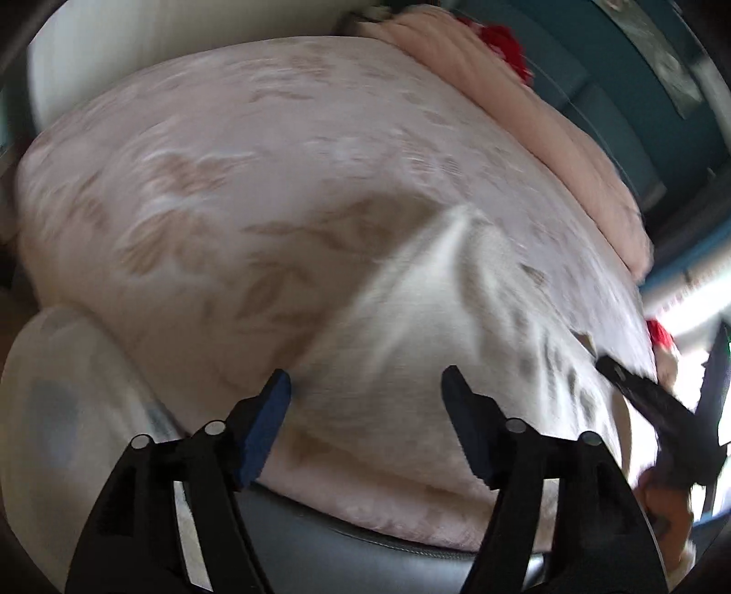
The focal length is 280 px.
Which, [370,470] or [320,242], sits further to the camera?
[320,242]

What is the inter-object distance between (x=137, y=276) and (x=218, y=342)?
0.064 m

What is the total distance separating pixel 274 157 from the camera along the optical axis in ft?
0.652

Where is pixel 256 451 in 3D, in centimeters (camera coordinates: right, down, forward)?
(-3.2, 4.6, 7.2)

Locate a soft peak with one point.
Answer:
[462, 228]

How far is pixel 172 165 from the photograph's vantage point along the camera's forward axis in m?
0.152

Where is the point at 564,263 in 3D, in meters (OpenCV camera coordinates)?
(0.368, -0.064, 0.417)

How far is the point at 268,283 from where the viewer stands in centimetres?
15.6

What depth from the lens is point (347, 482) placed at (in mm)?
134

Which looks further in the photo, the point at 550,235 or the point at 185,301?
the point at 550,235

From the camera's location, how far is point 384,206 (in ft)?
0.761

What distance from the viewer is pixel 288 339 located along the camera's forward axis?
149 millimetres

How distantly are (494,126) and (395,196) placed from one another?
650mm

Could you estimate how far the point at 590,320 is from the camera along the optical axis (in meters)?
0.389

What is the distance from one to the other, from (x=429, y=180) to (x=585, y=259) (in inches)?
20.73

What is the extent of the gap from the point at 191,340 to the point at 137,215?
9.2cm

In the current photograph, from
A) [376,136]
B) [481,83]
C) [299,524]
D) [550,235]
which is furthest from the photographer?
[481,83]

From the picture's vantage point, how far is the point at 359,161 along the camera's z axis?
0.807 ft
